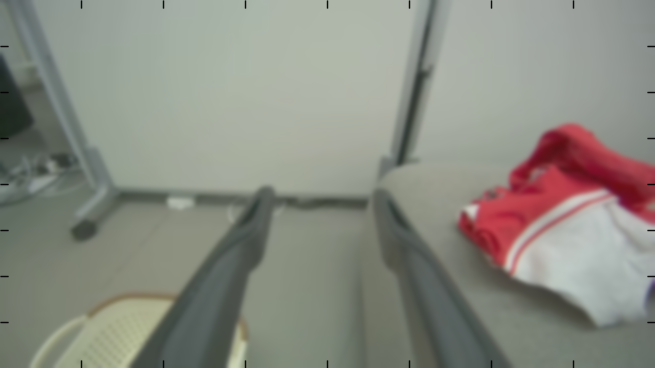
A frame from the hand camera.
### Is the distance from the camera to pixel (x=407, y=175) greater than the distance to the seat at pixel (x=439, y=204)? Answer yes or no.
Yes.

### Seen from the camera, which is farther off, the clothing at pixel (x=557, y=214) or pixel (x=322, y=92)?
pixel (x=322, y=92)

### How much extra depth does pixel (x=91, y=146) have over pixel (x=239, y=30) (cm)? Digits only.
16.9

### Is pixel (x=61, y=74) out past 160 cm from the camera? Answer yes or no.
No.

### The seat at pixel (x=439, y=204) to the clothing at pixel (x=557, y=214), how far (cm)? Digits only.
15.3

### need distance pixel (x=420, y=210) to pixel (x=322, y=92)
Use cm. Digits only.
45.1

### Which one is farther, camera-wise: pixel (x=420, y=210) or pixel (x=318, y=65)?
pixel (x=318, y=65)

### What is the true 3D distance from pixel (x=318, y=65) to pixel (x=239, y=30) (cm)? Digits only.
20.8

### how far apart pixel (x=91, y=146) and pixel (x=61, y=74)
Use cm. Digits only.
22.1

